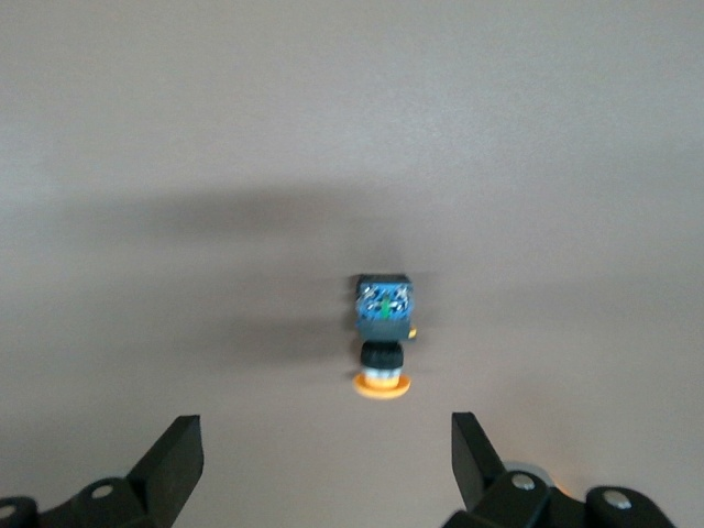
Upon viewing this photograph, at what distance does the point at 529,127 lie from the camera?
26.2 centimetres

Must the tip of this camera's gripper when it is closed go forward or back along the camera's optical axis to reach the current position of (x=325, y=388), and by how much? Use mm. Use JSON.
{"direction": "forward", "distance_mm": 135}

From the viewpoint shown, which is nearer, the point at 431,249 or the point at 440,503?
the point at 431,249

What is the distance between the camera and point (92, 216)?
0.27m

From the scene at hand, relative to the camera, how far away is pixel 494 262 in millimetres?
282

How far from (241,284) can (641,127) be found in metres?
0.27

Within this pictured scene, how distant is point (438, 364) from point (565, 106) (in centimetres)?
18.6

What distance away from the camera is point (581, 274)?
0.29 metres

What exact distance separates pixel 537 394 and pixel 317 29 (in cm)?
28.4

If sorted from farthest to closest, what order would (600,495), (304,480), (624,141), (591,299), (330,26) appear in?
(304,480), (591,299), (624,141), (330,26), (600,495)

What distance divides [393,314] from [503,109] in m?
0.14

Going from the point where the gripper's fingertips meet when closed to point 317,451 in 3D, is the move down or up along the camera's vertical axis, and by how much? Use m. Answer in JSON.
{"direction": "down", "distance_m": 0.077}

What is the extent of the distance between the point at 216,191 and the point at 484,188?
0.554 feet

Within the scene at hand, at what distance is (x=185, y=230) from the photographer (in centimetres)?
27.0

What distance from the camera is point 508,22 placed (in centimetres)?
24.8

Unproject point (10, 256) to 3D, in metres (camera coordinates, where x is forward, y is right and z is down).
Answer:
(0.269, -0.220, -0.006)

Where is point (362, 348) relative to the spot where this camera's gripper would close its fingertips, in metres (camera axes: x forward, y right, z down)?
(0.128, 0.016, -0.003)

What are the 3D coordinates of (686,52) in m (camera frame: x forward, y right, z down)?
(0.255, 0.201, -0.129)

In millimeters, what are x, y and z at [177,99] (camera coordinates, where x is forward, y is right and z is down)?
(251, -105, -99)

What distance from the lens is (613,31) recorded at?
9.88 inches

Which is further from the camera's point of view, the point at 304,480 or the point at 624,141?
the point at 304,480

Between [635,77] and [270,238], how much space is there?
0.808 feet

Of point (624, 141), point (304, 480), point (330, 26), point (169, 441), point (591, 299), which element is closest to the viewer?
point (169, 441)

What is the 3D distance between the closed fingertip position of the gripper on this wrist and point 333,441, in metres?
0.16

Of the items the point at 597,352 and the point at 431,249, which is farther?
the point at 597,352

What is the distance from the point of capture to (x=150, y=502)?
0.11 m

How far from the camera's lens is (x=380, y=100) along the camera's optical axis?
0.26 m
